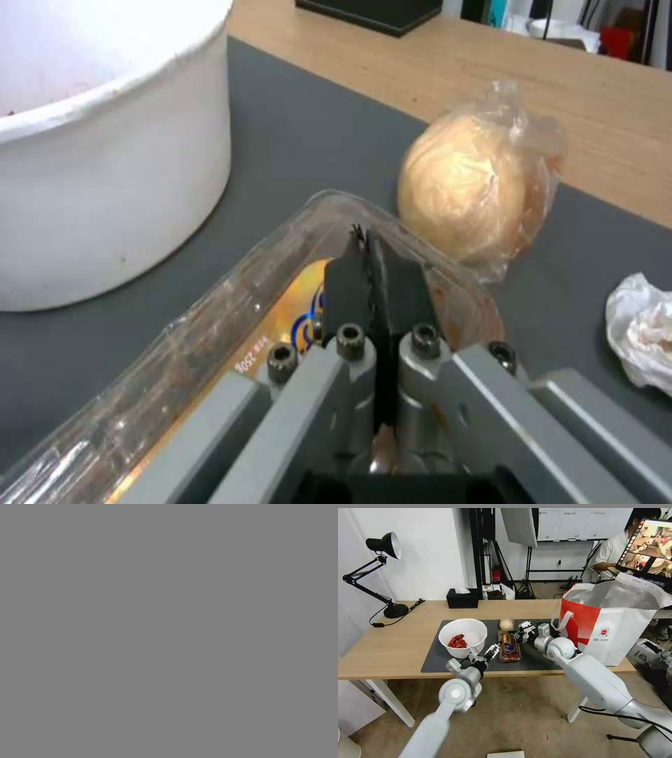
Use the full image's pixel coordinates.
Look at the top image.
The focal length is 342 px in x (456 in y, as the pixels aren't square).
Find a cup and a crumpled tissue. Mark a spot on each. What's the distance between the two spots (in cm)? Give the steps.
Cup: at (139, 189), depth ≈ 18.2 cm
Crumpled tissue: at (640, 329), depth ≈ 15.9 cm
Offset in the image plane ≈ 25.4 cm
Depth offset = 18.2 − 15.9 = 2.3 cm
Straight-line distance = √(offset in the image plane² + depth offset²) = √(25.4² + 2.3²) = 25.5 cm
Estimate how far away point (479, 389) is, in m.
0.075
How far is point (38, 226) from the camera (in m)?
0.157
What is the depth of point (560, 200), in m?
0.245
